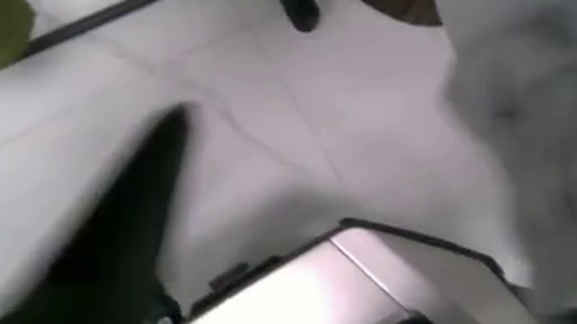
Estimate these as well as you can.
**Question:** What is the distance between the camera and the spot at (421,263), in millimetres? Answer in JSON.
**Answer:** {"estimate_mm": 491}

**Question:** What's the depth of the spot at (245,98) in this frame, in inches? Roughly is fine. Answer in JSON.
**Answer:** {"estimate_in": 29}

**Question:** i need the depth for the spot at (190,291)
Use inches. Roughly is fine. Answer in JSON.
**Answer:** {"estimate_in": 27}

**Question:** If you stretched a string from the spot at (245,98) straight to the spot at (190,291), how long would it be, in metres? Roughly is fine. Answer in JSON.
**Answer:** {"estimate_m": 0.26}

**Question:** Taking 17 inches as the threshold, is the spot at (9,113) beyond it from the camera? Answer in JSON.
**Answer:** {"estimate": true}

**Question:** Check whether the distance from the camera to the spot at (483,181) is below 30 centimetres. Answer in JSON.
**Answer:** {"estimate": false}

